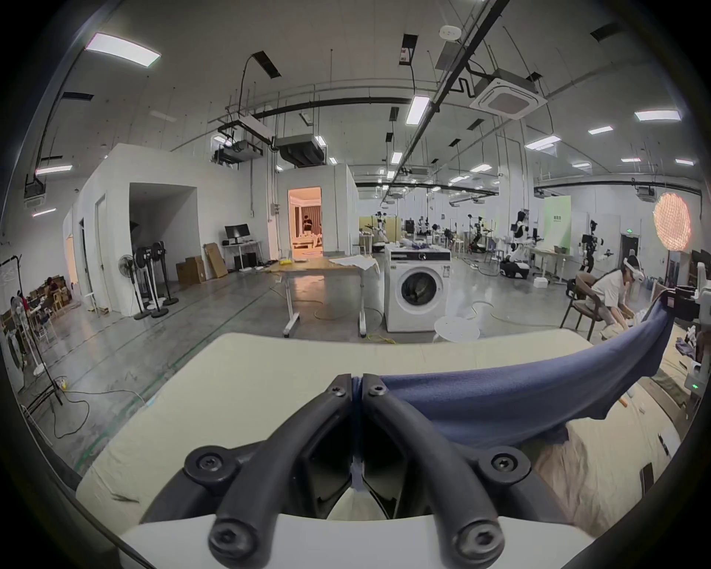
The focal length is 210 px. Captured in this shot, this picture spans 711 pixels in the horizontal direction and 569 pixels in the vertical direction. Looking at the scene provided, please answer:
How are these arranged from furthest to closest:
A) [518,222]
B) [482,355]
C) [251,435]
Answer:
[518,222], [482,355], [251,435]

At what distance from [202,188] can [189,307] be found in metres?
3.160

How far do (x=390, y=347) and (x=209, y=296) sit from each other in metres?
3.678

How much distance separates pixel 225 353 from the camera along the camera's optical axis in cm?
77.2

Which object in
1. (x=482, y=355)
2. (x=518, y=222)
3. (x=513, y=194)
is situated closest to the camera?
(x=482, y=355)

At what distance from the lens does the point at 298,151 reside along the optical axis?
4.829 meters

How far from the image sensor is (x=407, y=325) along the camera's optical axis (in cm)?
202.1

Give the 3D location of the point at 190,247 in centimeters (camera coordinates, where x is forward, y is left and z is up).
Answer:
(409.9, 411.2, 92.8)

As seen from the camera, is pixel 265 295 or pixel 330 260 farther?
pixel 265 295

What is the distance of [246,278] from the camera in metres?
4.446

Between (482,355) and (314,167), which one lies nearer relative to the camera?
(482,355)

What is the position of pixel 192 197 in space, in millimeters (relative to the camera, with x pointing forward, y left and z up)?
(3770, 3950, 2111)

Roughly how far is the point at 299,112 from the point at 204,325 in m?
6.965

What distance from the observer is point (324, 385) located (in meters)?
0.643

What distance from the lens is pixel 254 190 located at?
5.579 m

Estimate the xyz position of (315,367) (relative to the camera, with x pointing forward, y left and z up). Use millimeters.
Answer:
(741, 151, -309)

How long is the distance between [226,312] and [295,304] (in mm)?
1023

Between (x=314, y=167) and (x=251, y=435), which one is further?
(x=314, y=167)

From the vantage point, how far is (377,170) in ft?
25.860

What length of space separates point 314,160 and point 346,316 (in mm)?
5329

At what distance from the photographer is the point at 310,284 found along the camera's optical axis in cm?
394.2

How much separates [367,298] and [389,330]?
1.082 metres

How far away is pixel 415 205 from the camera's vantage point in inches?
286.14
